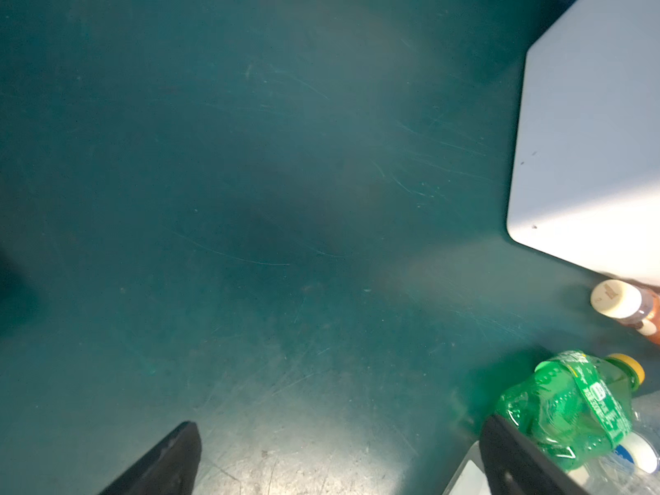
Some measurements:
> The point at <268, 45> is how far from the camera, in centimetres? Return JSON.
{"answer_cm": 21.3}
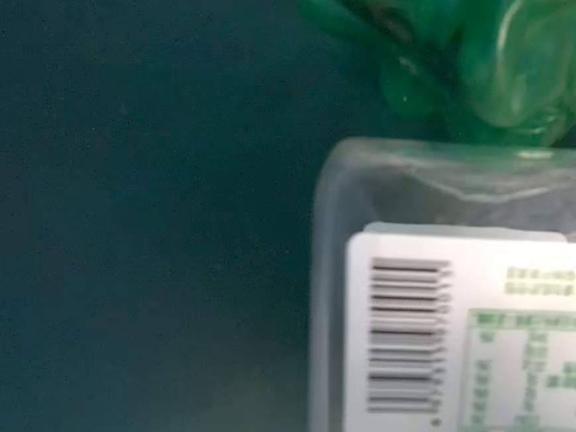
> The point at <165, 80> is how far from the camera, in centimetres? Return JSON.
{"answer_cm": 12.4}
